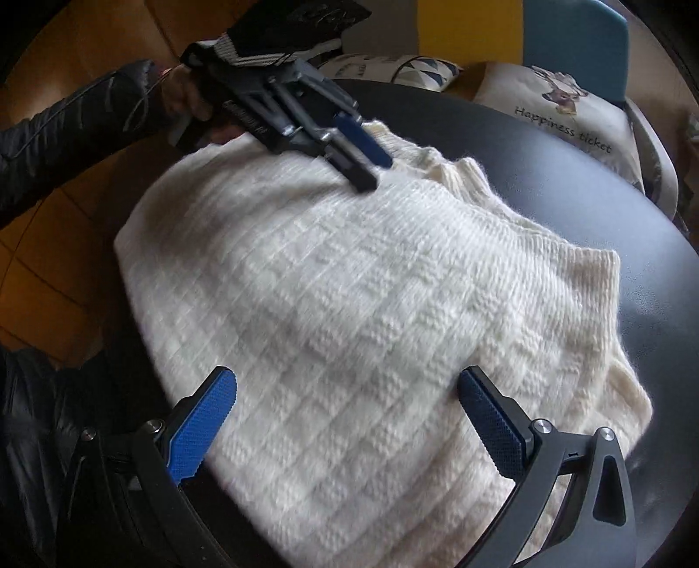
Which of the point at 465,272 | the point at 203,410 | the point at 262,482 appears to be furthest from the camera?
the point at 465,272

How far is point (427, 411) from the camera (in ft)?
0.340

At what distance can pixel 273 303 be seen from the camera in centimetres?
13.8

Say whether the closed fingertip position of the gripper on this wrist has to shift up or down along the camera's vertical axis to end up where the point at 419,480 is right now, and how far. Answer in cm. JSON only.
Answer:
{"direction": "down", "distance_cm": 4.5}

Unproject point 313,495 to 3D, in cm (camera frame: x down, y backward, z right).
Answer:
(9.2, -9.4, -1.4)

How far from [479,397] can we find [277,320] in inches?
3.96

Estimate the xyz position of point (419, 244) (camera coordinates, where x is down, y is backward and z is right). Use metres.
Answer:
(-0.026, -0.144, 0.041)

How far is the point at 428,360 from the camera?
0.372ft

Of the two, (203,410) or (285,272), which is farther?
(285,272)

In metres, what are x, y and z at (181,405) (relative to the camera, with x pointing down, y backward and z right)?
(0.040, -0.074, -0.056)

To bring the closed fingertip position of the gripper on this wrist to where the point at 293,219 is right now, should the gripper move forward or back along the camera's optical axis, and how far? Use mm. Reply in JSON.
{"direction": "forward", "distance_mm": 34}

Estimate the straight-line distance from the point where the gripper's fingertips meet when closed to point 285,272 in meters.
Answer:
0.059

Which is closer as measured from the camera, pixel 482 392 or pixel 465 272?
pixel 482 392

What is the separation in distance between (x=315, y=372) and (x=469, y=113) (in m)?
0.333

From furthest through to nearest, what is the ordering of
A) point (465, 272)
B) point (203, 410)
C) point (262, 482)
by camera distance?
point (465, 272), point (262, 482), point (203, 410)

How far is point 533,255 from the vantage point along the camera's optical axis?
133 millimetres

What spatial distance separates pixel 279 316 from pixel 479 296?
10.3cm

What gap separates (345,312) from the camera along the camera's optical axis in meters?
0.128

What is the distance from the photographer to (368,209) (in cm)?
16.2

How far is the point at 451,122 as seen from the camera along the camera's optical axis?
24.4 cm

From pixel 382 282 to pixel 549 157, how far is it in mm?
247

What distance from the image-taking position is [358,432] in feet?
0.342

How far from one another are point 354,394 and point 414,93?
15.41 inches

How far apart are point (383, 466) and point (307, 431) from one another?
0.038 m

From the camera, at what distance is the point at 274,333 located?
0.132 m

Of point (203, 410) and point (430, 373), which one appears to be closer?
point (203, 410)

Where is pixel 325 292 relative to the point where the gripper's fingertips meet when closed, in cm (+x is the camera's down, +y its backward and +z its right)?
(-3.5, -0.5, -1.1)
